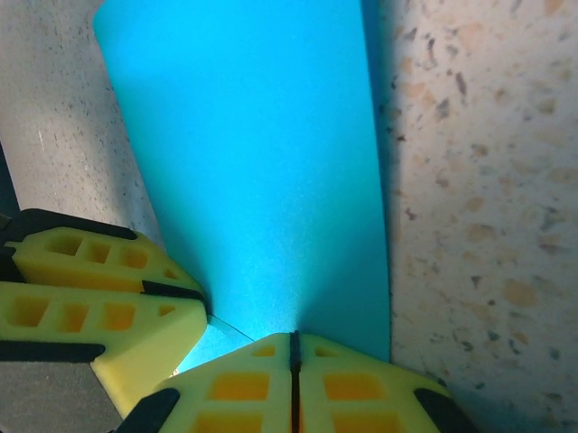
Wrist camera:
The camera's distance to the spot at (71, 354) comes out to 0.091 m.
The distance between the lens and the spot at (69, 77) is 0.191 m.
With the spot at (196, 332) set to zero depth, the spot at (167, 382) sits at -0.059 m.
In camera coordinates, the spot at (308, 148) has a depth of 0.074 m.
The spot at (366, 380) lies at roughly 0.069 m from the camera.
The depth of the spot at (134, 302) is 0.112 m.
